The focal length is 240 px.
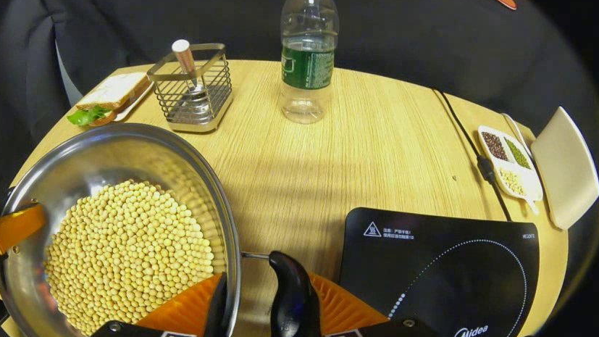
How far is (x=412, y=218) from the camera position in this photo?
7.37 inches

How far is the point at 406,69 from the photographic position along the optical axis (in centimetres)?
48.2

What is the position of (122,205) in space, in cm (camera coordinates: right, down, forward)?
(-18.0, 4.3, 19.0)

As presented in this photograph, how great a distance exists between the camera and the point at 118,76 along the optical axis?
1.118 ft

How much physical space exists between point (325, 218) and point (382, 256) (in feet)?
0.279

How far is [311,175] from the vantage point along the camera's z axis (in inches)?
10.67

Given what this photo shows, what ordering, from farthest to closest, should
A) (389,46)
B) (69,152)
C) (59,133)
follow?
(389,46) → (59,133) → (69,152)

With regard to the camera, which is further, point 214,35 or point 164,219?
point 214,35

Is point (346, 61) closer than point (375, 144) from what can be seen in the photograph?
No

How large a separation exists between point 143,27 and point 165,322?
2.235ft

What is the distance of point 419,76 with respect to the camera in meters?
0.490

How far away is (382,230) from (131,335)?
7.24 inches

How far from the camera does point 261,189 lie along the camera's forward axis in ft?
0.827

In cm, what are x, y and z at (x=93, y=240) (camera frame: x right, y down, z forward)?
(-20.2, 8.3, 15.5)

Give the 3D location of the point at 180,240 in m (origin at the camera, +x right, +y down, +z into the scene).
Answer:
(-0.105, 0.075, 0.183)

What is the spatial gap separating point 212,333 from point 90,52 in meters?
0.870

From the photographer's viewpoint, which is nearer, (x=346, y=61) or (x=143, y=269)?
(x=143, y=269)

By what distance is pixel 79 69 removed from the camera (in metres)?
0.462

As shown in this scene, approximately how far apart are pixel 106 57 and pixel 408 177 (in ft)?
2.771

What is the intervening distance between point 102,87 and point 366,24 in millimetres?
563

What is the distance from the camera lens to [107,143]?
16.9 centimetres

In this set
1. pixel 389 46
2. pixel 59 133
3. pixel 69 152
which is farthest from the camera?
pixel 389 46

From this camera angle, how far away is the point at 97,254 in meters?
0.150
